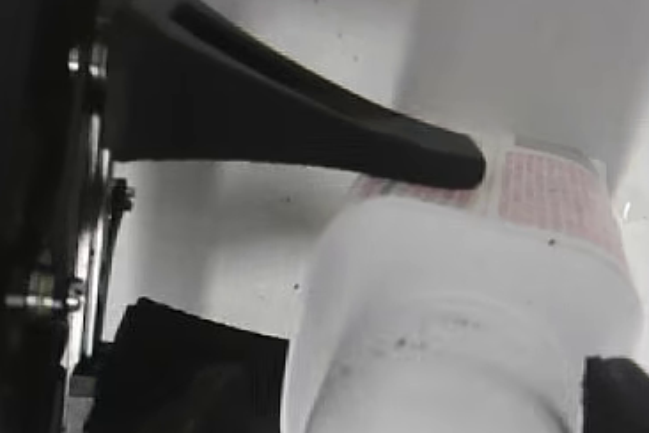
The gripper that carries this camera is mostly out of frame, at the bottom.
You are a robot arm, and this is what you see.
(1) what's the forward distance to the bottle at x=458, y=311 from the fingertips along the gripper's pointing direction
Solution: about 1.3 cm
